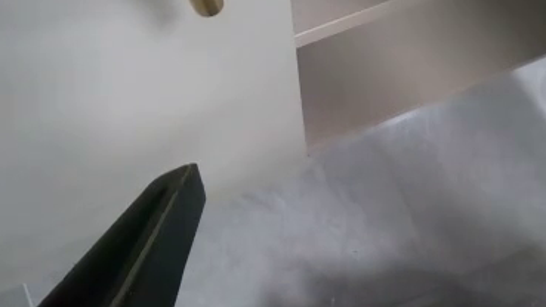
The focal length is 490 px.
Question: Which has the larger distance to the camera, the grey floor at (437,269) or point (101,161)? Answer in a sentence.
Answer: When the grey floor at (437,269) and point (101,161) are compared by camera distance, the farther is the grey floor at (437,269).

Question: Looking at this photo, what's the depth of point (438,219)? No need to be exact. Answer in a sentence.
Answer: Seen from the camera, point (438,219) lies at a depth of 70 cm.

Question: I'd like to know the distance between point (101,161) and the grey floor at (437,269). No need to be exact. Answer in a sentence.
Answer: The direct distance between point (101,161) and the grey floor at (437,269) works out to 52 cm.

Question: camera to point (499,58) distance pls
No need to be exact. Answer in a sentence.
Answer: Judging by eye, point (499,58) is 63 cm from the camera.

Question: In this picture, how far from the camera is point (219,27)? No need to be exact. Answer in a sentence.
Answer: The range from the camera to point (219,27) is 23 cm.

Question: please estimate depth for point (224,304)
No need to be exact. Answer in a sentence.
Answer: The image puts point (224,304) at a depth of 69 cm.

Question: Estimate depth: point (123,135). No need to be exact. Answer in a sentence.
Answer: In this image, the depth of point (123,135) is roughly 30 cm.

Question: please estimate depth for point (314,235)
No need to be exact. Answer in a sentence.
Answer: In this image, the depth of point (314,235) is roughly 71 cm.

